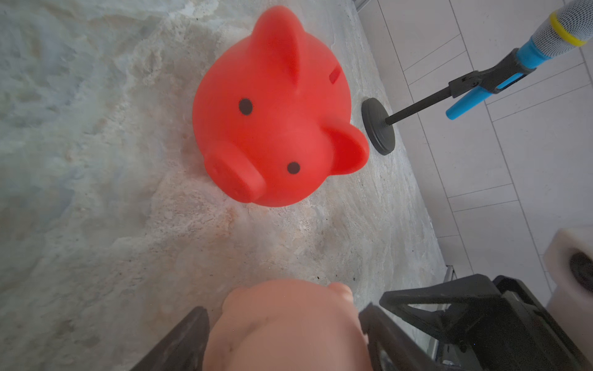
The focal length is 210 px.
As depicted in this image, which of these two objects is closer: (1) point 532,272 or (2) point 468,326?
(2) point 468,326

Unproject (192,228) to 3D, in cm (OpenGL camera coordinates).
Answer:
(-6.6, -2.2, -14.5)

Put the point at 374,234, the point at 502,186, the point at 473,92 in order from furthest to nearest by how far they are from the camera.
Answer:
the point at 502,186, the point at 473,92, the point at 374,234

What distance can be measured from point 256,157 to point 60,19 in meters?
0.143

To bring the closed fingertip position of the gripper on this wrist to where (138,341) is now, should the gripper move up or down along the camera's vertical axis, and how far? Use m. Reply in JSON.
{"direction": "down", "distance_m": 0.024}

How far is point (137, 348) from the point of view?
0.111 m

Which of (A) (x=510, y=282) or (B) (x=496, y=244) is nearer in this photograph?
(A) (x=510, y=282)

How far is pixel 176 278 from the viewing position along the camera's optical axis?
13.1cm

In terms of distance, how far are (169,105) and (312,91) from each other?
11.2cm

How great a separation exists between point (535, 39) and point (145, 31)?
455mm

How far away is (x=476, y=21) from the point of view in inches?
18.16

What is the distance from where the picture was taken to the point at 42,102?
11.0 cm

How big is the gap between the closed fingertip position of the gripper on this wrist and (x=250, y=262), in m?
0.079

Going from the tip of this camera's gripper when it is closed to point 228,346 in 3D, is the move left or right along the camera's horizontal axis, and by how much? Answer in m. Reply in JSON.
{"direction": "left", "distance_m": 0.025}

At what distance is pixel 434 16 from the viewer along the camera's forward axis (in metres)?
0.501

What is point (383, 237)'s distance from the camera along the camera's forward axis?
1.123 ft

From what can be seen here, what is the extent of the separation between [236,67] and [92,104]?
9.4 cm

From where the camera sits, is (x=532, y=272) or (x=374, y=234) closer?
(x=374, y=234)

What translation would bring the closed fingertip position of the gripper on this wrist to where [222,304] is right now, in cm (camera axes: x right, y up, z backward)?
(-4.5, -2.0, -4.7)

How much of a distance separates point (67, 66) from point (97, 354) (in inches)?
5.87

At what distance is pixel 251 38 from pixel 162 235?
11.8 cm

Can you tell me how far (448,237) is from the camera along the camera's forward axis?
1.900 feet

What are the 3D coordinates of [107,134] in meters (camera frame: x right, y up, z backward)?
(-0.109, 0.035, -0.126)

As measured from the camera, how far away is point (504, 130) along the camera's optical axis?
18.39 inches

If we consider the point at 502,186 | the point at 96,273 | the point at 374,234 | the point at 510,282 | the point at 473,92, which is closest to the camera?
the point at 96,273

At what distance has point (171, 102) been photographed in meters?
0.156

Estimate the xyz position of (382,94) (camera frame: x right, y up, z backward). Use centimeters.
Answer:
(24.7, 24.4, -53.8)
